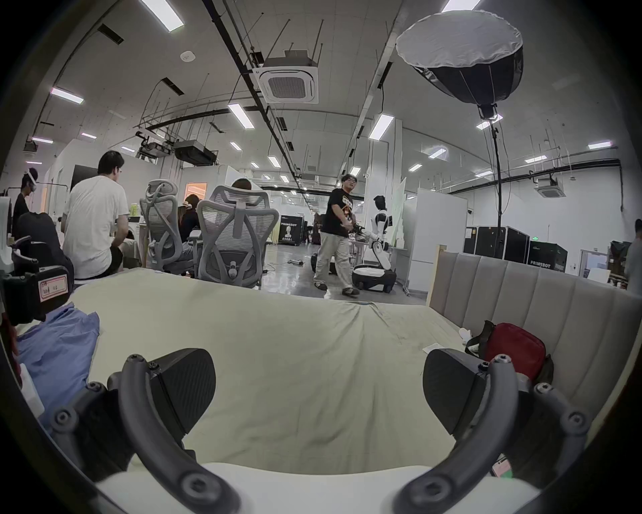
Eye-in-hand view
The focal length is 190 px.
Operator: Point (318, 200): how much farther than point (377, 154)?
Robot: Approximately 7.1 feet.
Operator: How far off is point (440, 167) from whoever took this picture?
Robot: Roughly 19.9 feet.
Operator: Work out how much farther point (228, 237) lies from the camera than point (312, 325) does.
Robot: Point (228, 237) sits 1.3 feet further back.
Operator: Depth reading at point (394, 131)?
Robot: Its depth is about 16.6 feet.
